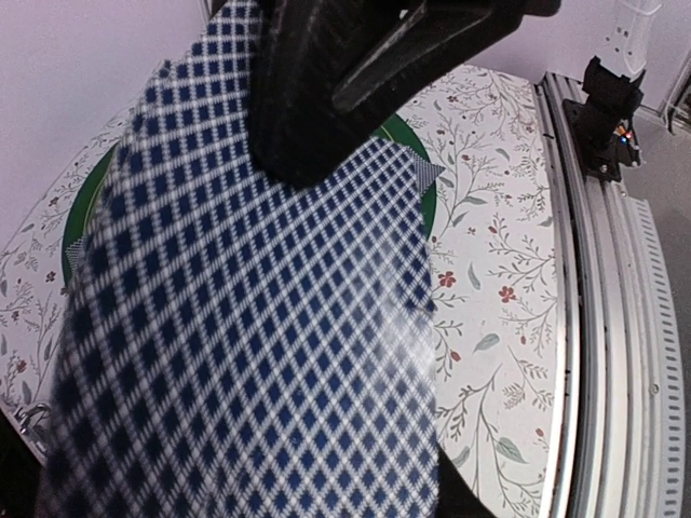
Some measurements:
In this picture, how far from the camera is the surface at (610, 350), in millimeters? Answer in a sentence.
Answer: The estimated depth of the surface at (610, 350) from the camera is 294 mm.
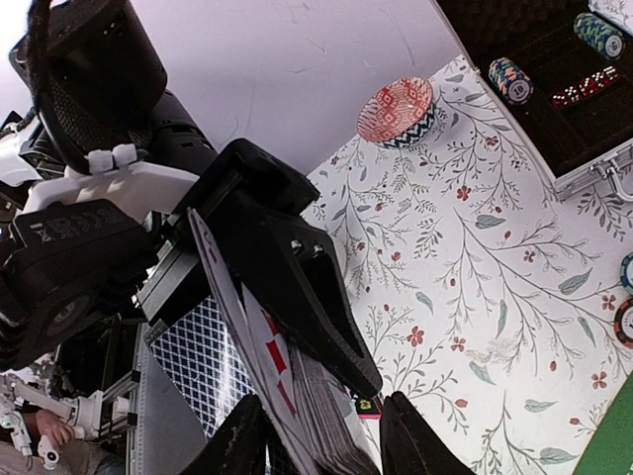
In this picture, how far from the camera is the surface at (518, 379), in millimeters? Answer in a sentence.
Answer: The estimated depth of the surface at (518, 379) from the camera is 224 mm.
